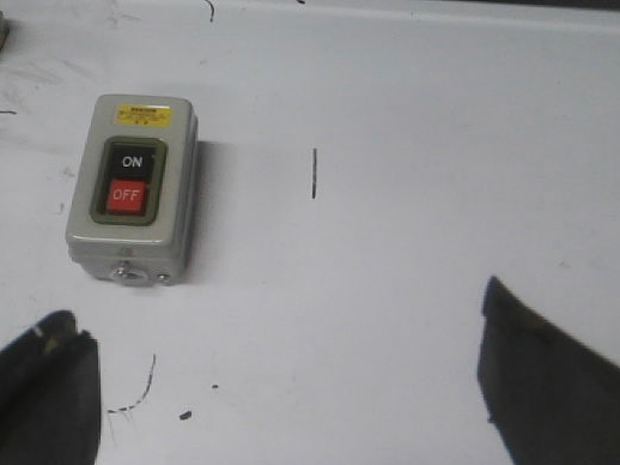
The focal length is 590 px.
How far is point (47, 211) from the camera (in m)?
0.358
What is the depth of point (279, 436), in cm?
29.8
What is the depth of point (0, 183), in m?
0.366
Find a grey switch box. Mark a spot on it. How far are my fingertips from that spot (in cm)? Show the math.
Where the fingertips would meet: at (288, 349), depth ≈ 11.7 cm
Grey switch box: at (131, 189), depth ≈ 30.6 cm
Ahead = object depth - fingertip depth = 30.6 - 11.7 = 18.9 cm
Right of the fingertips ≈ -7.7 cm
Down from the fingertips ≈ -3.1 cm
Total distance = √(ahead² + right² + down²) = √(18.9² + (-7.7)² + (-3.1)²) = 20.6 cm
